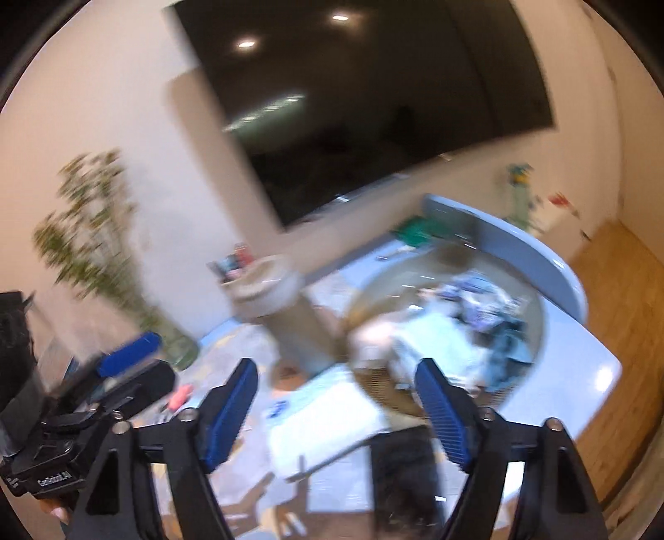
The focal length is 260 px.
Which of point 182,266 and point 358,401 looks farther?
point 182,266

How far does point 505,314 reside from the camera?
25.3 cm

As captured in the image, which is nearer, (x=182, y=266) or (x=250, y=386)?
(x=250, y=386)

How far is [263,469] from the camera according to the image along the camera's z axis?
0.963ft

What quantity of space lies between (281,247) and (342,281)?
165 mm

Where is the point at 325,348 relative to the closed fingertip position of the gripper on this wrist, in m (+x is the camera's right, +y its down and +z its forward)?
(-0.011, 0.033, 0.192)

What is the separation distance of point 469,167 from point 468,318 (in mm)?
563

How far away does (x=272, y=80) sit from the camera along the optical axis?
31.2 centimetres

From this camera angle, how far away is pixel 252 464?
0.306 meters

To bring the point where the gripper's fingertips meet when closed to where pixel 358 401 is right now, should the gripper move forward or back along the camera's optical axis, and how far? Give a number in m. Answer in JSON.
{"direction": "forward", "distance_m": 0.145}

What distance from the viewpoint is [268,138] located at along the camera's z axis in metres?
0.368

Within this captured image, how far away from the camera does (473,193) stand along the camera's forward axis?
666 millimetres

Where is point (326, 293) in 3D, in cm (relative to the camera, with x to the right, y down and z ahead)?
(-1.6, -0.2, 54.1)

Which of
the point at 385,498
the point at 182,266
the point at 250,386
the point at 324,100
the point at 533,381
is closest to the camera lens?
the point at 250,386

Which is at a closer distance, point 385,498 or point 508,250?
point 385,498

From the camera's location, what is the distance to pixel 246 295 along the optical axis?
0.253 m

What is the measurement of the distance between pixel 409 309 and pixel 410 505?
24.0 centimetres

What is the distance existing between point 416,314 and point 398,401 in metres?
0.108

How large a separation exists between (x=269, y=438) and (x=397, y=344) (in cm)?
19.6

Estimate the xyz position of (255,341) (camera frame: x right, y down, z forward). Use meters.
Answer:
(-0.164, 0.098, 0.509)

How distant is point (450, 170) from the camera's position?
60.1 cm

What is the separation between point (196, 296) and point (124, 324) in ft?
0.841

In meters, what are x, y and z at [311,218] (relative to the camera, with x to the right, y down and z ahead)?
(-0.042, -0.141, 0.464)

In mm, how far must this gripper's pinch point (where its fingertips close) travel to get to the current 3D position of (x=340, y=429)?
176

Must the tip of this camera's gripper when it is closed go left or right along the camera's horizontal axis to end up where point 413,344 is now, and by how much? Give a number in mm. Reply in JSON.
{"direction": "right", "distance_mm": 91}

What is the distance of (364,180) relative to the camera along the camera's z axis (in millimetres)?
454

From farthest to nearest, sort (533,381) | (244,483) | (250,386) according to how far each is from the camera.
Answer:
(244,483)
(533,381)
(250,386)
